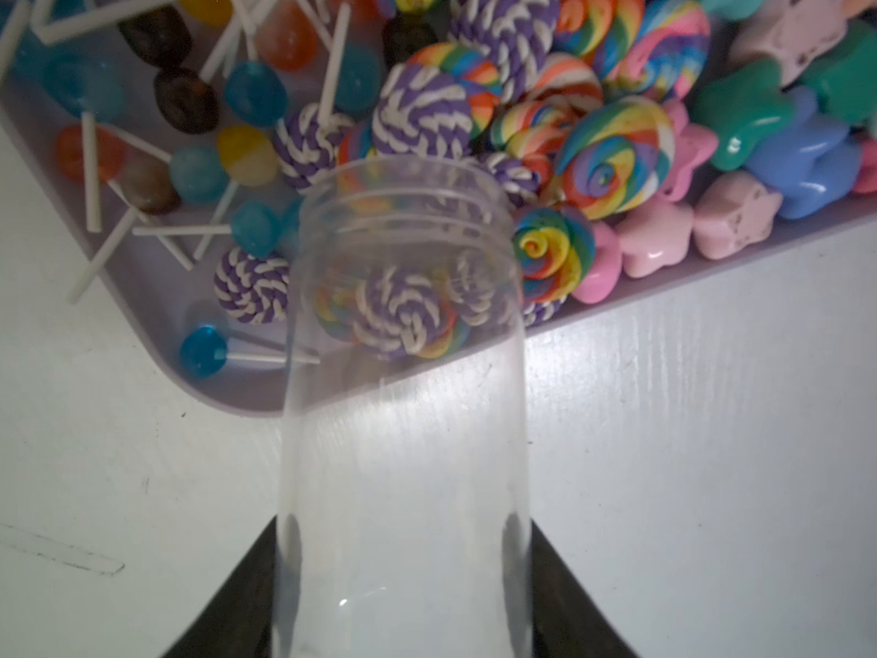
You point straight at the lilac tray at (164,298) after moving 0.078 m to the left and 0.042 m up.
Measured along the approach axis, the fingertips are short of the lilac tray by 0.050 m.
